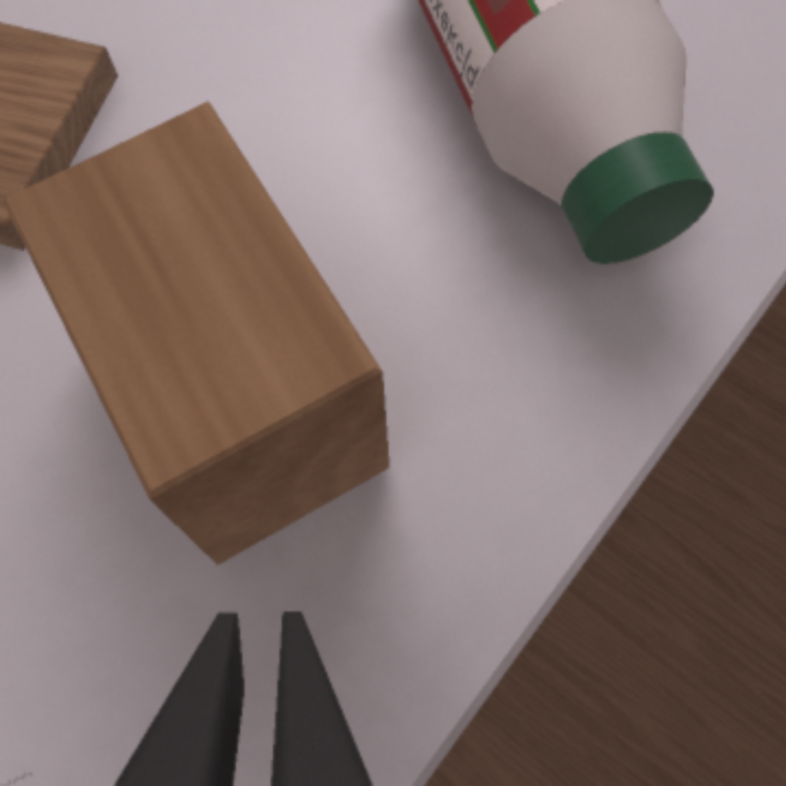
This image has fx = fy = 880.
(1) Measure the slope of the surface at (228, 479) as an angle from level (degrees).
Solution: 90 degrees.
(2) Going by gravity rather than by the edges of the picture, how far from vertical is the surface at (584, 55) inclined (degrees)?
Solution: 59 degrees.
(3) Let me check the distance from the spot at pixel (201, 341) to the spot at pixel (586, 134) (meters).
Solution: 0.10 m.
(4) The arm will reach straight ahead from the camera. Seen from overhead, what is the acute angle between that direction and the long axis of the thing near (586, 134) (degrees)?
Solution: 16 degrees.
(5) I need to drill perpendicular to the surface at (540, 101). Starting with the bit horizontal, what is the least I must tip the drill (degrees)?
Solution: 37 degrees.
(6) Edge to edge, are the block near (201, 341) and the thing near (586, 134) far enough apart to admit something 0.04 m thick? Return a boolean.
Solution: True
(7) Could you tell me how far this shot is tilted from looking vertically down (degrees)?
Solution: 22 degrees.
